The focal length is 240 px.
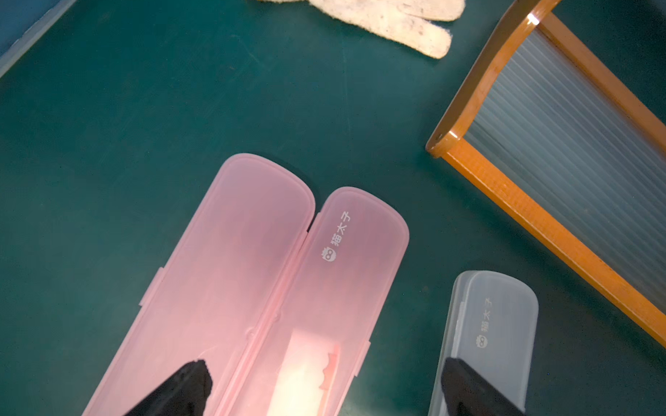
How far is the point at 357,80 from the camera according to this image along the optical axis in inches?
8.74

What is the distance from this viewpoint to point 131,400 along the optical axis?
0.15 metres

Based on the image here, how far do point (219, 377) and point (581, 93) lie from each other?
399 millimetres

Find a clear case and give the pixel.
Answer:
(499, 328)

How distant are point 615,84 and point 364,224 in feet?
0.95

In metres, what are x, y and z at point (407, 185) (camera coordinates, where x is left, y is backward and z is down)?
(-0.064, -0.217, -0.017)

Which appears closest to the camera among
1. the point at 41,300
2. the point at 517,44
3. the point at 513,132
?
the point at 41,300

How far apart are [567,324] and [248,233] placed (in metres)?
0.30

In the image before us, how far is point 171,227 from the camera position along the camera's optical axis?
174 millimetres

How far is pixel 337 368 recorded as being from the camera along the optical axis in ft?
0.57

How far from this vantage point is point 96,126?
0.571 ft

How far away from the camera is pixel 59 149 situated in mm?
167

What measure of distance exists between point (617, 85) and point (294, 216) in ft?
1.11

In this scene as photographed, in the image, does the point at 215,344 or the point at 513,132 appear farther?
the point at 513,132

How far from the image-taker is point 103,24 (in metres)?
0.19

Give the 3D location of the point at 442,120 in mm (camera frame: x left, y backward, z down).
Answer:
(-97, -225, -71)

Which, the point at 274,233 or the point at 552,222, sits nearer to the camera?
the point at 274,233

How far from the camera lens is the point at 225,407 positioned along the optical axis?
0.15m
